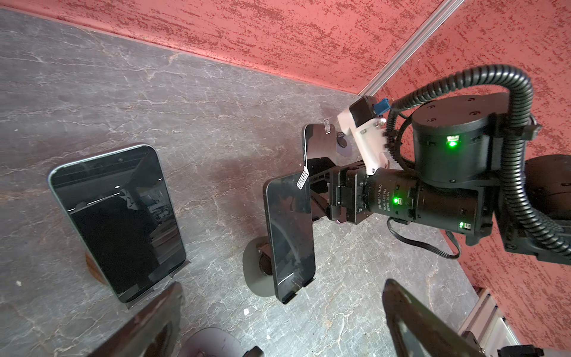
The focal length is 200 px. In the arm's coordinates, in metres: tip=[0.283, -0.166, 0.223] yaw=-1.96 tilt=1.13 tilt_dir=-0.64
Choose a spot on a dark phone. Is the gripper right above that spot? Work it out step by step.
Dark phone: at (110, 189)
Going straight down, the gripper lands at: (202, 314)
Error right in the image: about -0.108 m
Error up in the image: about 0.076 m
Image right, in the arm's axes = (cos(yaw), sin(yaw)) = (cos(-1.96), sin(-1.96)) = (-0.379, -0.925)
Image up, in the arm's axes = (-sin(yaw), cos(yaw)) = (0.925, -0.379)
Move = error right * image right + error up * image up = -0.108 * (-0.379, -0.925) + 0.076 * (0.925, -0.379) = (0.111, 0.071) m
Goal = tip + move = (0.283, -0.166) + (0.111, 0.071) = (0.394, -0.095) m
Distance to move = sqrt(0.111^2 + 0.071^2) = 0.132 m
Lined up (within 0.02 m)? 0.132 >= 0.02, so no
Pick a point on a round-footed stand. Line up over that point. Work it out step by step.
Round-footed stand: at (256, 263)
Going straight down, the gripper lands at: (202, 314)
Error right in the image: about 0.067 m
Error up in the image: about 0.062 m
Image right, in the arm's axes = (cos(yaw), sin(yaw)) = (cos(-1.96), sin(-1.96)) = (-0.379, -0.925)
Image up, in the arm's axes = (-sin(yaw), cos(yaw)) = (0.925, -0.379)
Move = error right * image right + error up * image up = 0.067 * (-0.379, -0.925) + 0.062 * (0.925, -0.379) = (0.032, -0.085) m
Goal = tip + move = (0.283, -0.166) + (0.032, -0.085) = (0.315, -0.251) m
Distance to move = sqrt(0.032^2 + (-0.085)^2) = 0.091 m
Lined up to begin with (within 0.02 m)? 0.091 >= 0.02, so no
